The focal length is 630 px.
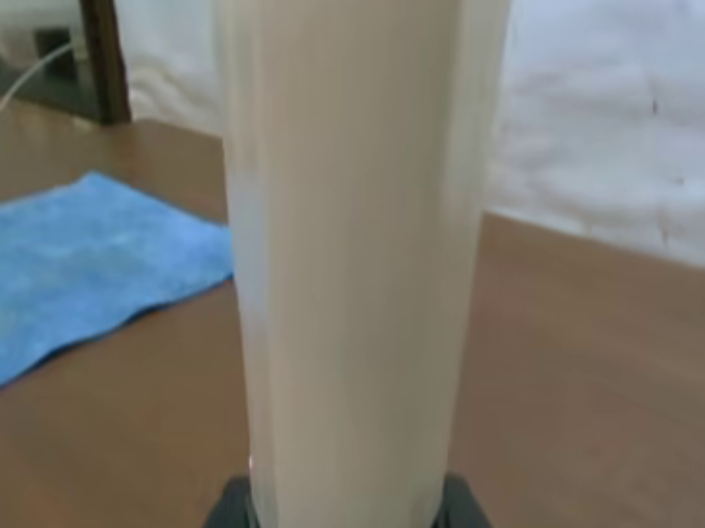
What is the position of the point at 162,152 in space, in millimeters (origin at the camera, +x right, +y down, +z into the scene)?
(-232, -136, 771)

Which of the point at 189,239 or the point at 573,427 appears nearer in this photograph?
the point at 573,427

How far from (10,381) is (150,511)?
5.92 inches

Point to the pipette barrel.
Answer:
[356, 231]

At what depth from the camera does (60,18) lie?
4.545ft

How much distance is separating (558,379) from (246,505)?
12.16 inches

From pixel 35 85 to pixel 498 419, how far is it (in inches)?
45.26

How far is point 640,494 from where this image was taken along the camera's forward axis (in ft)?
0.937

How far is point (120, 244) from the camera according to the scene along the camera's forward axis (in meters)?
0.531

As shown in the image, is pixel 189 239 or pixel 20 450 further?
pixel 189 239

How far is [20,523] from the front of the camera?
278mm

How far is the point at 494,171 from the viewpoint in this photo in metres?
0.565

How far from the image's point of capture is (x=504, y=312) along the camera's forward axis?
1.406 ft

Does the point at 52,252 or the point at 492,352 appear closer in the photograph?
the point at 492,352

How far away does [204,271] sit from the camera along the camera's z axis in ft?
1.583

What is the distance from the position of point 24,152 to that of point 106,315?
18.31 inches

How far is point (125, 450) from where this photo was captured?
1.044 feet

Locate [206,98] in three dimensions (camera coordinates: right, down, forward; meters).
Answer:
(-0.187, -0.211, 0.812)
